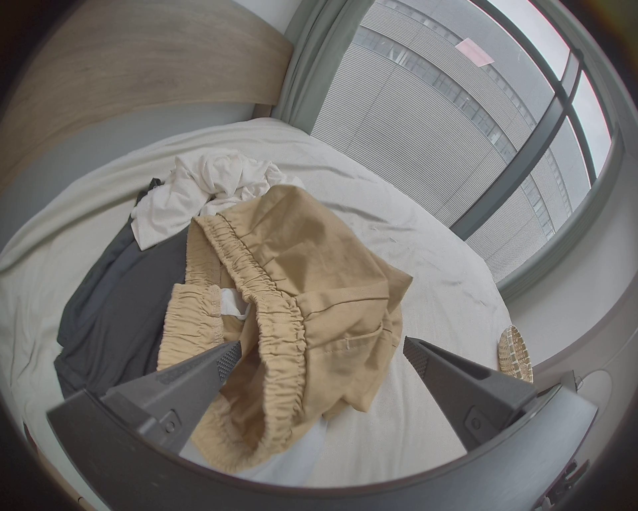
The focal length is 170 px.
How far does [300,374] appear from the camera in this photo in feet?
0.29

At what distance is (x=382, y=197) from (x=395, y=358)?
0.64m

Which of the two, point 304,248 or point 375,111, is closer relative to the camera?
point 304,248

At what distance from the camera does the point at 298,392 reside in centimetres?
8.3

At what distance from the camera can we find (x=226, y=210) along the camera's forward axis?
0.610 ft

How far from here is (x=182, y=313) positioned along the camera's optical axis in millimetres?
95

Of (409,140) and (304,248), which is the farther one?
(409,140)

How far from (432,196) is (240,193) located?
1343mm

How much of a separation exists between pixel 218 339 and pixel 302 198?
15.8 cm

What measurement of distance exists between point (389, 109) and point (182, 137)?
1112 mm

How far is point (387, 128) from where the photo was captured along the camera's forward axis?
2.962 ft

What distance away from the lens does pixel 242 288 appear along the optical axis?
129 millimetres

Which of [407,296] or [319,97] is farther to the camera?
[319,97]

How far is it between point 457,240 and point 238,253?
1.31 meters

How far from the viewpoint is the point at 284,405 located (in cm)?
7.4

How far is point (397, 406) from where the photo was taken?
18.9 cm

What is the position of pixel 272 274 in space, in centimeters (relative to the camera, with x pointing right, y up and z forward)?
(-4.1, -1.7, 14.9)

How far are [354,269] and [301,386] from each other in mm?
108

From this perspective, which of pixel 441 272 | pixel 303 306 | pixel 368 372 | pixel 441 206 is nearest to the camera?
pixel 303 306

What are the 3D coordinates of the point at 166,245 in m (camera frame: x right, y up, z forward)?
(-0.179, 0.012, 0.160)

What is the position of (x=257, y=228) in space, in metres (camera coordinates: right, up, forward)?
(-0.070, 0.031, 0.186)

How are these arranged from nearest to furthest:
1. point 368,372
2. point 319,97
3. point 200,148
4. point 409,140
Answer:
1. point 368,372
2. point 200,148
3. point 319,97
4. point 409,140

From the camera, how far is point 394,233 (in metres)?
0.51
